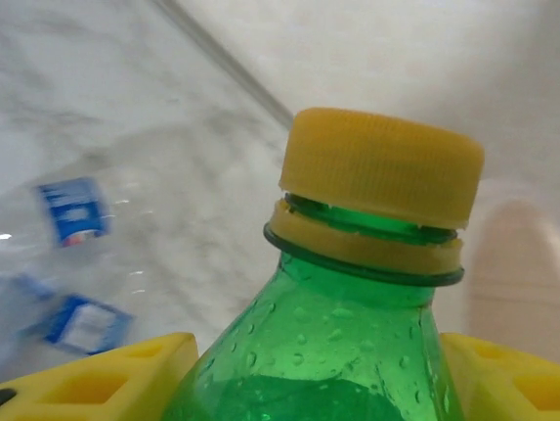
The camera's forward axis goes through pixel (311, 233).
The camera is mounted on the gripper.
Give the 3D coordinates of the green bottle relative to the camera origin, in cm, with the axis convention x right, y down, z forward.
(0.3, 2.5, 6.7)

